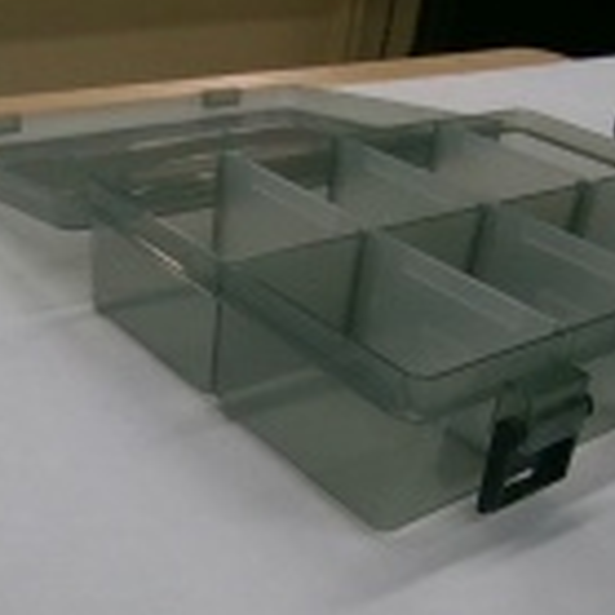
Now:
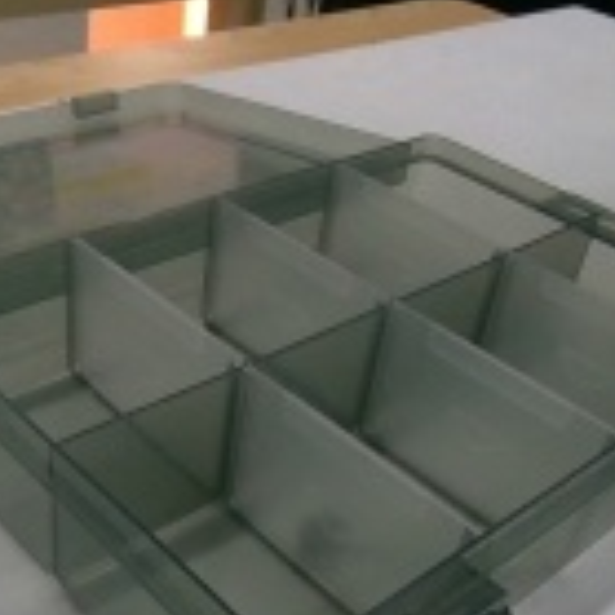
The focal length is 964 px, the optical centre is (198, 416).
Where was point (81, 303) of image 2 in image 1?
[228, 205]
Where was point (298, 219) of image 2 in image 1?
[408, 159]
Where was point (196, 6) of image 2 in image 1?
hidden
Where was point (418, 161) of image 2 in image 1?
[509, 131]
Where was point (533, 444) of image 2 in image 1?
[611, 306]
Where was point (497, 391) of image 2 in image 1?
[580, 265]
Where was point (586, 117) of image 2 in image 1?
out of view
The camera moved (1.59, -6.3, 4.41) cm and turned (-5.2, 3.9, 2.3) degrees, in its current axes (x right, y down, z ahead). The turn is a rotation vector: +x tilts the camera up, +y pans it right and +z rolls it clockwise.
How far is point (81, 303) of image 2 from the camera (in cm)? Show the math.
In image 1: (228, 205)
Lens distortion: small
Without the rotation = (228, 205) rotated by (5.2, -3.9, -2.3) degrees = (152, 111)
Shift in y = 111 - 303 = -192 px
Pixels from centre = 111 - 416 = -305 px
Depth = (focal length * move down - pixels from centre * move ahead) / shift = (964 * (-6.3) - (-305) * 4.41) / (-192) = (-6073.2 - (-1345.05)) / (-192) = -4728.15 / (-192) = 24.6 cm
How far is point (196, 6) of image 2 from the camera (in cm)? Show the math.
In image 1: hidden, so can't triangulate
Depth ≈ 190.1 cm
